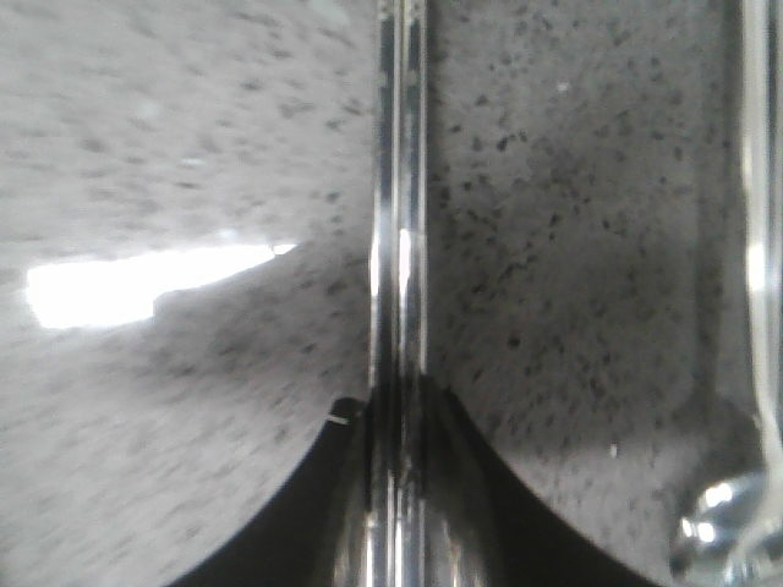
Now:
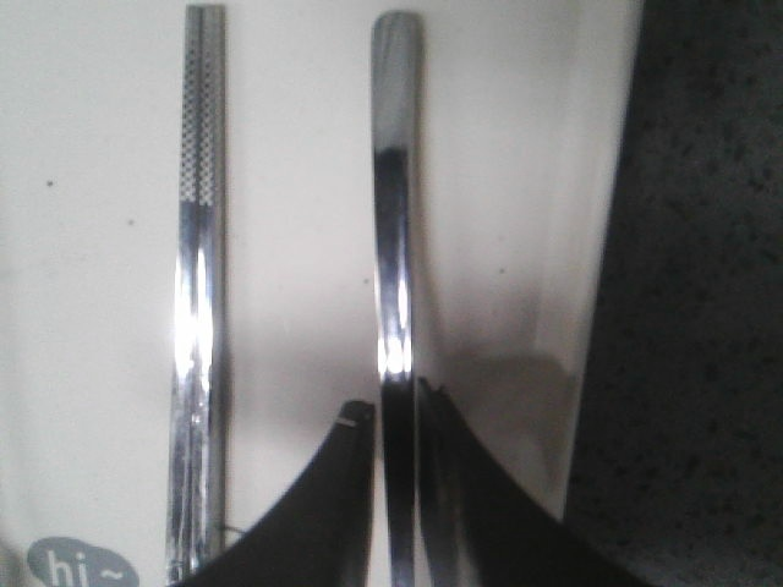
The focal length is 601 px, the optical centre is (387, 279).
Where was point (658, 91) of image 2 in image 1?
out of view
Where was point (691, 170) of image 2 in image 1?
out of view
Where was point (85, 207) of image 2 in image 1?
out of view
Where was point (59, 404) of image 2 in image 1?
out of view
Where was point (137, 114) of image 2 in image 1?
out of view
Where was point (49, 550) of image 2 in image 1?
out of view
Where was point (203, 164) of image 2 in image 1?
out of view
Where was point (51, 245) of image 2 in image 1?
out of view
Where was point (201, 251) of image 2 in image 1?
out of view
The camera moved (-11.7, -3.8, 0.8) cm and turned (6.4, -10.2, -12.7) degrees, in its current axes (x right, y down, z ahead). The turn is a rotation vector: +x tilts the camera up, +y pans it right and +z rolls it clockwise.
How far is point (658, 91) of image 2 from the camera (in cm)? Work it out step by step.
In image 1: out of view, so can't triangulate
Estimated depth ≈ 11.5 cm
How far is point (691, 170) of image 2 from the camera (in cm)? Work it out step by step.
In image 1: out of view, so can't triangulate
Estimated depth ≈ 11.6 cm
